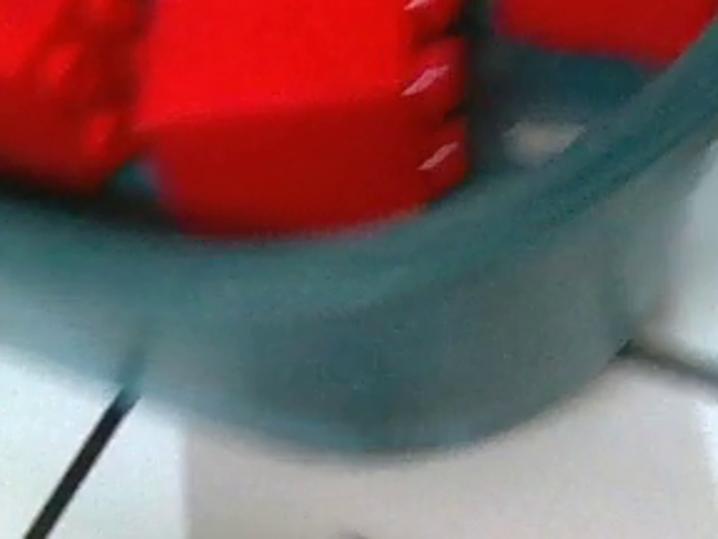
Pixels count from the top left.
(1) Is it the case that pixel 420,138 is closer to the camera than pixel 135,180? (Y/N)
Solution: Y
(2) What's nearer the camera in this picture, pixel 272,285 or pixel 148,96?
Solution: pixel 272,285
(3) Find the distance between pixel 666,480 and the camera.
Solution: 0.132m
